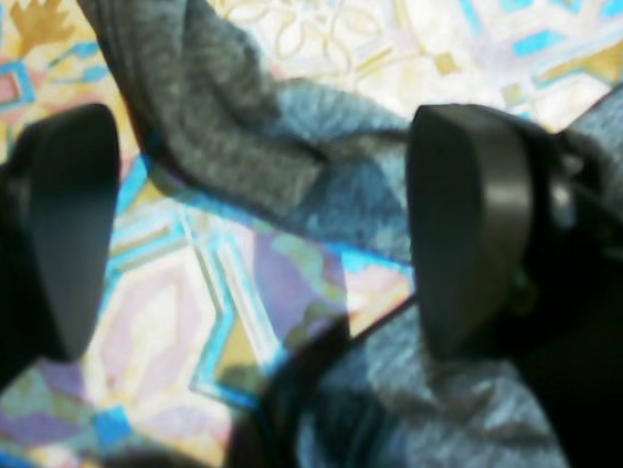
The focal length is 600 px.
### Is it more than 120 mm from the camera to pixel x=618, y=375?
No.

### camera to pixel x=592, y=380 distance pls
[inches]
3.1

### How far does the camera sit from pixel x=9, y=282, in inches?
3.1

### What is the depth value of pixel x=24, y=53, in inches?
6.1

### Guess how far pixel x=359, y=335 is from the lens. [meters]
0.166

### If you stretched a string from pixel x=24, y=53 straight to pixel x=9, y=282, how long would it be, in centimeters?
10.0

